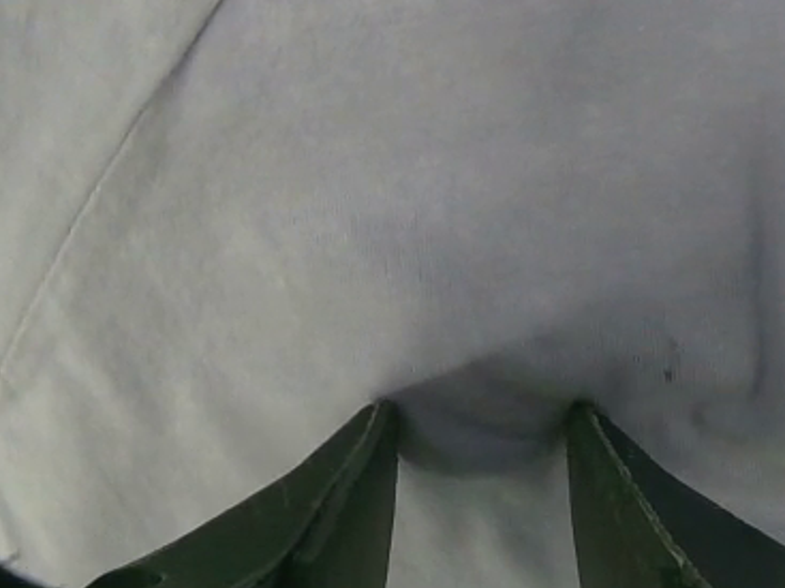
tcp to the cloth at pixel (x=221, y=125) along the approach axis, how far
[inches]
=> 1.2 in
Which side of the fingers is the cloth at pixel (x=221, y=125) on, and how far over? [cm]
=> left 4.2 cm
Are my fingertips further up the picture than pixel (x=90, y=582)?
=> yes
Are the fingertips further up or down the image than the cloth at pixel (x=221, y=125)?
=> down
